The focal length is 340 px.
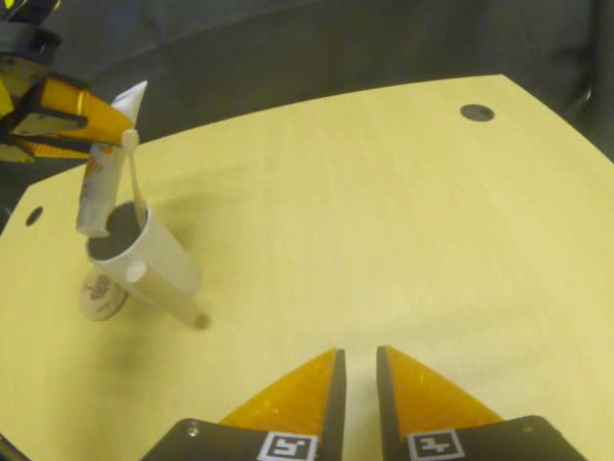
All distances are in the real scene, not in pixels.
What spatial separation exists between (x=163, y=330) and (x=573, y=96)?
806 mm

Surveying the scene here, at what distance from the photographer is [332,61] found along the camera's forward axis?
0.524 metres

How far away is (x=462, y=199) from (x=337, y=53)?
38.8 cm

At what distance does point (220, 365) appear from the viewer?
27.7 cm

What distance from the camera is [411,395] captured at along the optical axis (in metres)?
0.107

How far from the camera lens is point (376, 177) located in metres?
0.395

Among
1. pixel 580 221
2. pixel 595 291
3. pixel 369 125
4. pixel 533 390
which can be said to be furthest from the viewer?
pixel 369 125

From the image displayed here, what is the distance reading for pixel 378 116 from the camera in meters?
0.494

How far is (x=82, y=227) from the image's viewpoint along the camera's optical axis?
225 millimetres

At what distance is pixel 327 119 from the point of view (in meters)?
0.519

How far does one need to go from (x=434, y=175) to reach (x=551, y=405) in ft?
1.034

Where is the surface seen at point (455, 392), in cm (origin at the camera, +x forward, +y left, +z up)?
(10.4, -5.3, -7.3)

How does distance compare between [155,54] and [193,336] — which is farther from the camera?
[155,54]

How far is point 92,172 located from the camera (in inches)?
8.77

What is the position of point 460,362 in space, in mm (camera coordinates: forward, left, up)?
(225, -117, -124)

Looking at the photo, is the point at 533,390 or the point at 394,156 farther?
the point at 394,156

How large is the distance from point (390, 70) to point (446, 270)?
459 mm

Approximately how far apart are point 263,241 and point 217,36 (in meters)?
0.437

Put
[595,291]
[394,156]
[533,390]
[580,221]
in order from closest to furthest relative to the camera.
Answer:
[533,390] → [595,291] → [580,221] → [394,156]

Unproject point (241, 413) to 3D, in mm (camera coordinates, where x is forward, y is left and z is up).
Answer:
(101, 27, -75)

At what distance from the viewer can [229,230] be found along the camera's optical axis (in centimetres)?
39.1

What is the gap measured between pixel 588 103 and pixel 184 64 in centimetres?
79.5

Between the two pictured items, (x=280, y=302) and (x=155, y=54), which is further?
(x=155, y=54)
